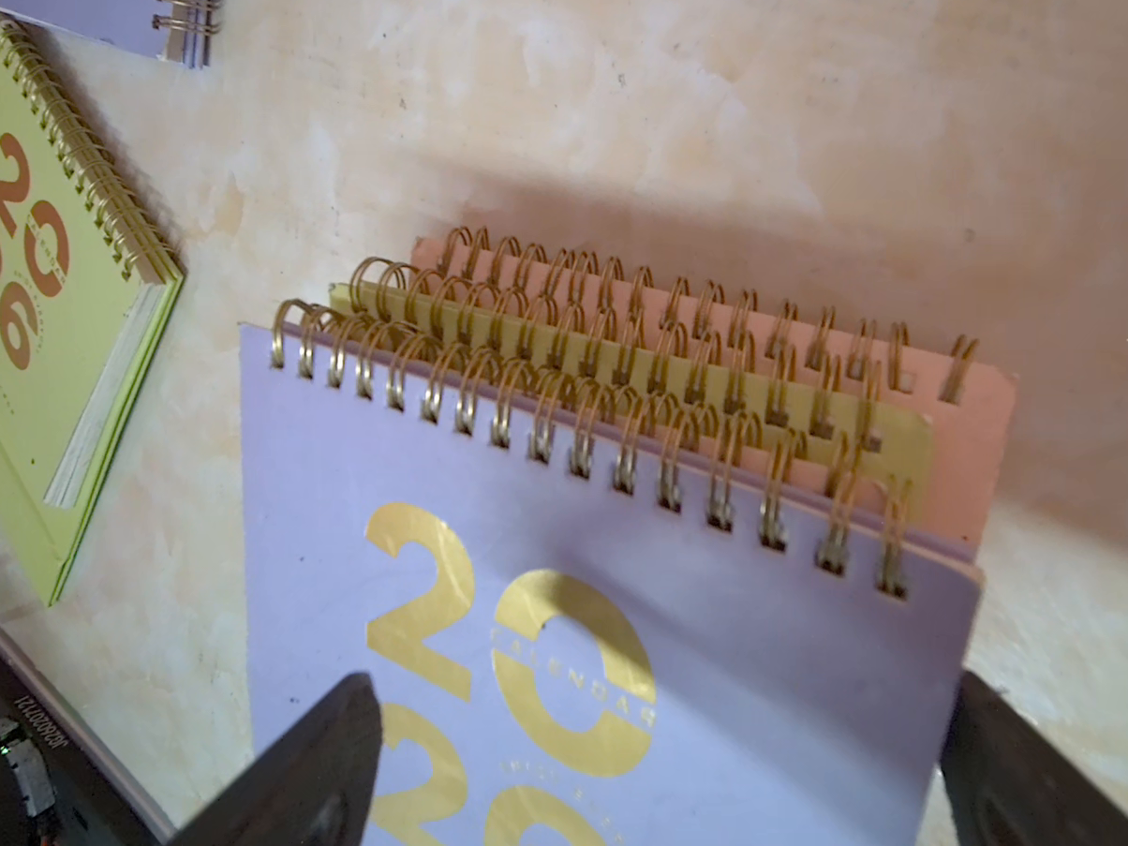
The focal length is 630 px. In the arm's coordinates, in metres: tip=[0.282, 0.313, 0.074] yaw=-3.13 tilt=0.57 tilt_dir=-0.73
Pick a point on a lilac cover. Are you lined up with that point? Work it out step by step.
Lilac cover: pixel (762, 819)
Spot straight below the gripper: (682, 674)
Error right in the image ≈ 0.014 m
Error up in the image ≈ -0.020 m
Image right, in the arm's axes = (cos(yaw), sin(yaw)) = (cos(-3.13), sin(-3.13)) = (-1.000, -0.012)
Image up, in the arm's axes = (-sin(yaw), cos(yaw)) = (0.012, -1.000)
Move = error right * image right + error up * image up = 0.014 * (-1.000, -0.012) + (-0.020) * (0.012, -1.000) = (-0.014, 0.020) m
Goal = tip + move = (0.282, 0.313) + (-0.014, 0.020) = (0.268, 0.333) m
Distance to move = sqrt((-0.014)^2 + 0.020^2) = 0.024 m
Lined up (within 0.02 m)? 0.024 >= 0.02, so no
